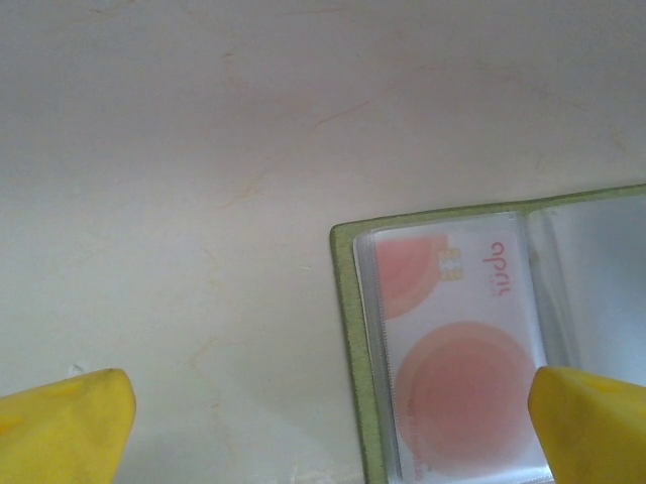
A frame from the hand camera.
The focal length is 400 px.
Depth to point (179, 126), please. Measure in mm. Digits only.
151
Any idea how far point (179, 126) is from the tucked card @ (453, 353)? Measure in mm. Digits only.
132
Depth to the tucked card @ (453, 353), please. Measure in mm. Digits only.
142
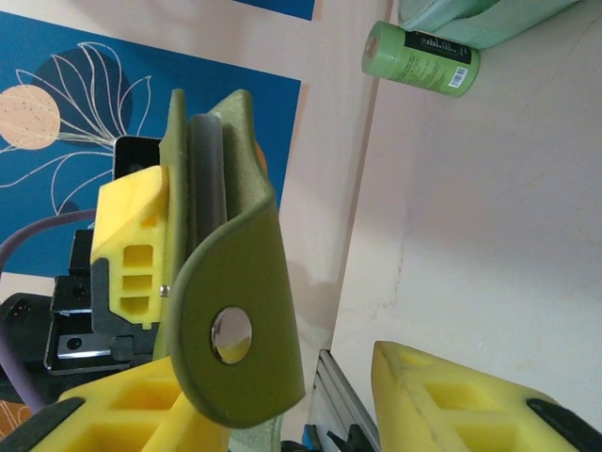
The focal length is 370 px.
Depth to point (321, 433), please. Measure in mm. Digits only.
633
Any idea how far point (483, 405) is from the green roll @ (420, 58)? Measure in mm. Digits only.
354
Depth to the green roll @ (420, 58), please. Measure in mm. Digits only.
352
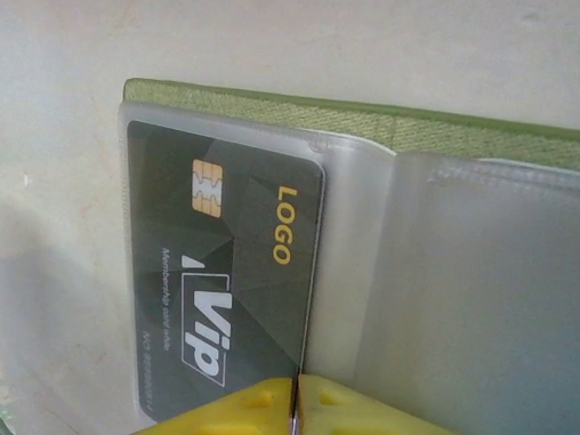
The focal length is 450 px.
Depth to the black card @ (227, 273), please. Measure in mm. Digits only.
97
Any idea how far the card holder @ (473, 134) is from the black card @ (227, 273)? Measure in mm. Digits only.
55
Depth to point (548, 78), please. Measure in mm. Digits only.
64
